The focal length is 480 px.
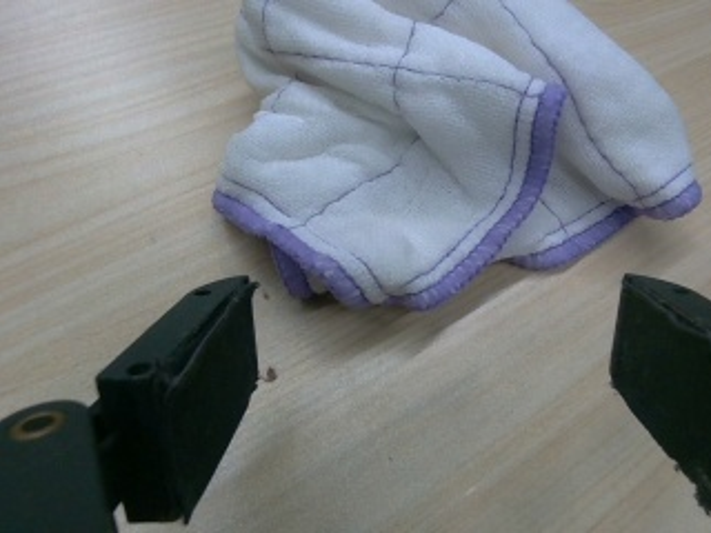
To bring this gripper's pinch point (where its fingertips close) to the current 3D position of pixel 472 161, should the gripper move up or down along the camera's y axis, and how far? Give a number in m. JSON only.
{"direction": "up", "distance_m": 0.037}

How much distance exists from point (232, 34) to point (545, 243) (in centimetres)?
15.2

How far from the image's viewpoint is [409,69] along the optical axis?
0.13 metres

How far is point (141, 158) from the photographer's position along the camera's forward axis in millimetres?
164

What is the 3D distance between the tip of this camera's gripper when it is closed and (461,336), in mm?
25

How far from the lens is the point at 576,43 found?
13.3 centimetres

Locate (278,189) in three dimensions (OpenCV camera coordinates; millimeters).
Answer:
(-21, -21, 136)

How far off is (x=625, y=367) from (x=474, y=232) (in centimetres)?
5.8

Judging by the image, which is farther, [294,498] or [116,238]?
[116,238]

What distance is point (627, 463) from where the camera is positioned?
0.11 m

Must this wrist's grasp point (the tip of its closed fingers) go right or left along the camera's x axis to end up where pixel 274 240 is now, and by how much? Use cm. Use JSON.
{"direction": "left", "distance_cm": 4.1}

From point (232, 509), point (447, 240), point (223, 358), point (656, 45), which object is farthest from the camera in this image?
point (656, 45)

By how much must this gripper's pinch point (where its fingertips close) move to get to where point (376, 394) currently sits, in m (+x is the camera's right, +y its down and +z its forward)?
(-0.014, 0.025, 0.010)

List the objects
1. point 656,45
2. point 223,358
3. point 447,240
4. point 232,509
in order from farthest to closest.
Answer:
point 656,45 → point 447,240 → point 232,509 → point 223,358

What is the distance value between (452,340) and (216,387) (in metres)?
0.07

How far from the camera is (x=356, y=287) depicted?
0.408 feet

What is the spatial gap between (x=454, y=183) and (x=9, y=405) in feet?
0.41

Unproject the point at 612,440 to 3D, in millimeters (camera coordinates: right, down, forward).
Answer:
(65, 45, 117)

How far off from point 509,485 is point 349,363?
0.160 feet

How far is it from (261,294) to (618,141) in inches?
4.43

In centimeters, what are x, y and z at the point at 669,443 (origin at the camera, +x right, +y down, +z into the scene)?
(5.1, 2.9, 7.4)

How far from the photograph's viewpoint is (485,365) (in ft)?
0.42

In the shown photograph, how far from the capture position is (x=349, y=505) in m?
0.11

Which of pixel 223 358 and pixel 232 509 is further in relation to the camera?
pixel 232 509

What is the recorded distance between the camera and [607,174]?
139 mm

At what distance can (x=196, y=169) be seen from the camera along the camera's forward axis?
16.2 cm

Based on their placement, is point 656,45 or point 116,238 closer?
point 116,238
